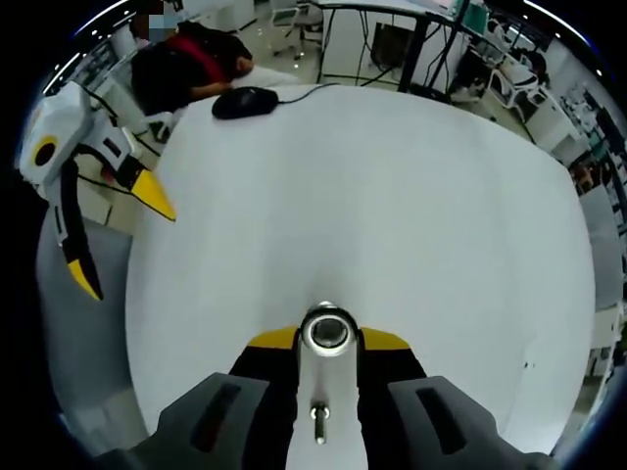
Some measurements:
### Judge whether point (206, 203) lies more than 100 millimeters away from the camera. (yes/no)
Yes

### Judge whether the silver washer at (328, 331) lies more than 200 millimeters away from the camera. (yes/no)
No

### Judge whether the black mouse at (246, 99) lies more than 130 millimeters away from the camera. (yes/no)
Yes

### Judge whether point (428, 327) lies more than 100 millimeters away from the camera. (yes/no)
Yes

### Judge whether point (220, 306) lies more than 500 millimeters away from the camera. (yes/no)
No

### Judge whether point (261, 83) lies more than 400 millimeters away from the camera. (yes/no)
Yes

